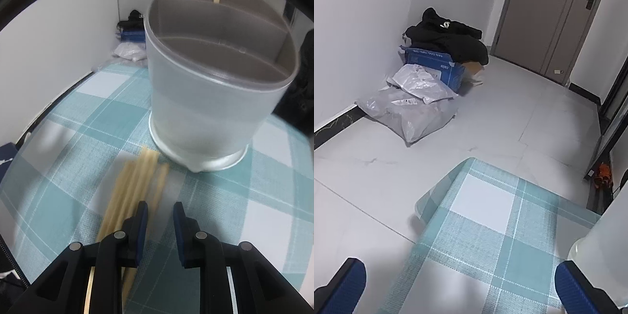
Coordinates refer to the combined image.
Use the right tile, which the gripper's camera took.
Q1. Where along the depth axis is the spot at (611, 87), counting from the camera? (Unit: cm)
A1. 211.9 cm or so.

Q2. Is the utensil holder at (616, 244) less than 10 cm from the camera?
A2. No

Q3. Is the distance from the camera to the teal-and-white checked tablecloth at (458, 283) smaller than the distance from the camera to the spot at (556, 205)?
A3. Yes

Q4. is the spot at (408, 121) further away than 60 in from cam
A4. No

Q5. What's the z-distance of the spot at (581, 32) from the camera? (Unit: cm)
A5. Roughly 197.5 cm.

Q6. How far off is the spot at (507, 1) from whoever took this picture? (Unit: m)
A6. About 2.066 m from the camera.

